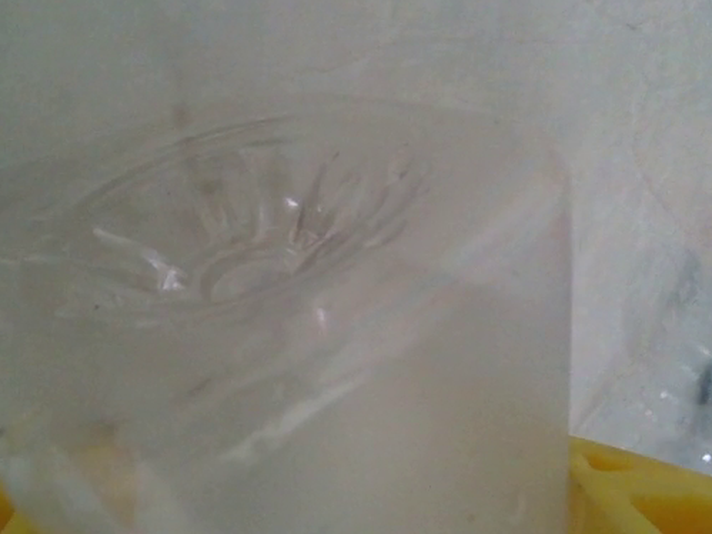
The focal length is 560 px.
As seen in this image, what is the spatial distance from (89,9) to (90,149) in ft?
0.060

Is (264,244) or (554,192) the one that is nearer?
(264,244)

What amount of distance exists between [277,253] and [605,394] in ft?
0.586

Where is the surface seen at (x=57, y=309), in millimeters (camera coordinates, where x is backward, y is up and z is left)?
(-79, -6, 43)

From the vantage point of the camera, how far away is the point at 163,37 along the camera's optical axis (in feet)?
0.254

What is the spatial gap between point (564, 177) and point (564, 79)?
0.026 meters

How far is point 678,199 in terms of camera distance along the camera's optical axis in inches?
8.11

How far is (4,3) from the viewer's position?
6.5 centimetres

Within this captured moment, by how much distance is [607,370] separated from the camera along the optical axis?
0.218m

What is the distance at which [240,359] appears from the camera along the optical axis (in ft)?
0.324

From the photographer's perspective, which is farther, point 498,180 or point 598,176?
point 598,176

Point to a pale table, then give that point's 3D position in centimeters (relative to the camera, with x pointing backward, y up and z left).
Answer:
[311,10], at (-9.1, 4.2, 0.7)

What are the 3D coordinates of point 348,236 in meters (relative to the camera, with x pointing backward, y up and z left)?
(-0.105, 0.006, 0.001)

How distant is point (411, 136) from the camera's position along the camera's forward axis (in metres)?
0.110

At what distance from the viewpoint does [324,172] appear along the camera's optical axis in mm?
98

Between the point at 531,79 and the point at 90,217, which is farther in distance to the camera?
the point at 531,79

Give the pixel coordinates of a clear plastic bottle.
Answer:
[297,380]

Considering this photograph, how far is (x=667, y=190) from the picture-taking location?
0.198 meters

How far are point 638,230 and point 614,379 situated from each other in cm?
6.5
